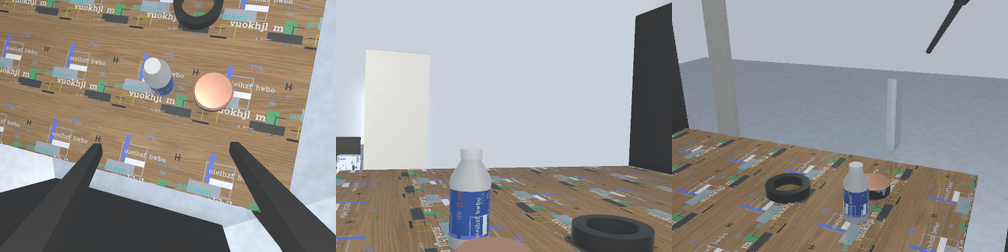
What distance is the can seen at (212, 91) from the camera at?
The can seen at (212, 91) sits about 17.2in away.
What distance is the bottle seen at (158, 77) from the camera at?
The bottle seen at (158, 77) sits about 14.9in away.
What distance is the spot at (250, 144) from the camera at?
The spot at (250, 144) sits about 17.8in away.
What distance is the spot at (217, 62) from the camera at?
The spot at (217, 62) sits about 18.7in away.
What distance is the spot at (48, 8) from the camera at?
The spot at (48, 8) sits about 21.5in away.
